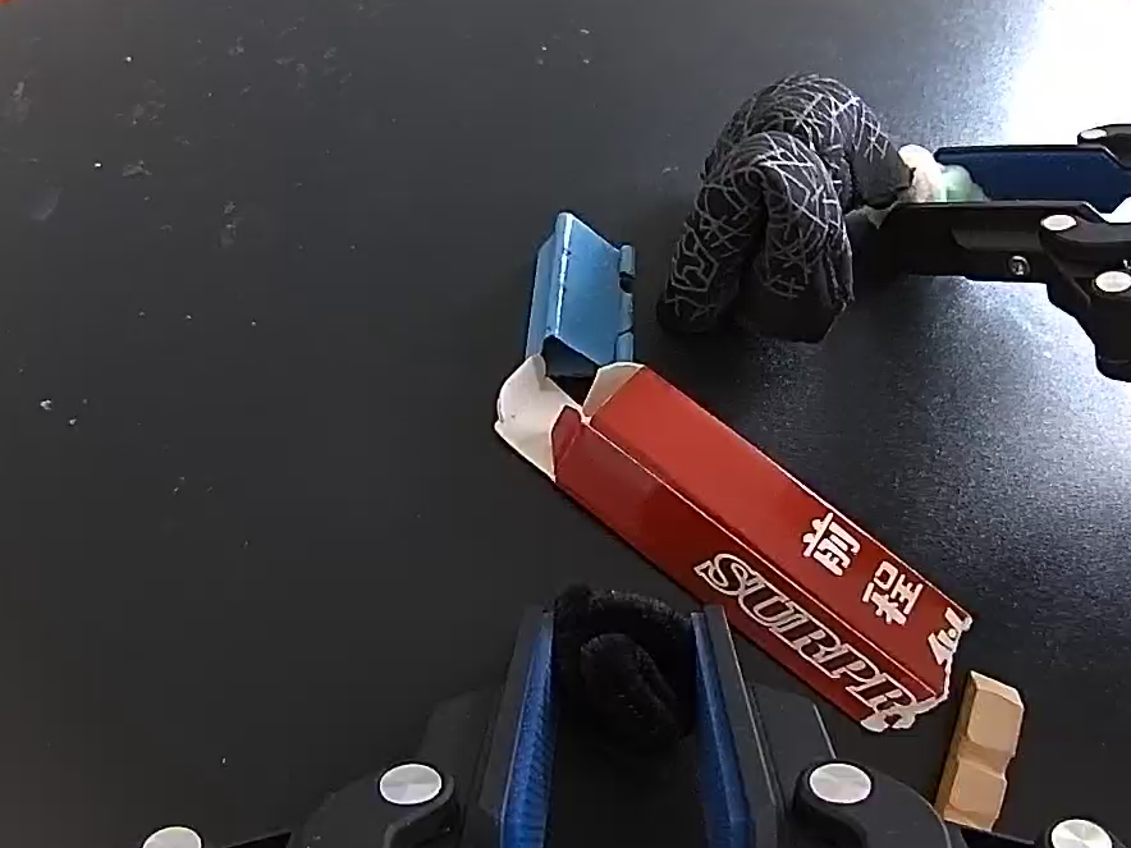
Operator: Which side of the sock at (773, 209), right or left from the camera's view, can a gripper come in from sideways with no risk of bumping the wooden block strip?
Options: left | right
Robot: left
Operator: If the photo were flipped vertically, which side would the sock at (773, 209) be on, right or left?
Options: right | left
Robot: right
Operator: Tearing strips off a print of this image starting at its bottom, which of the sock at (773, 209) or the wooden block strip is torn away first?
Options: the sock | the wooden block strip
Robot: the wooden block strip
Operator: Which way does the wooden block strip travel if it's shoved outward, away from the photo's middle, left or right?
Options: left | right
Robot: right
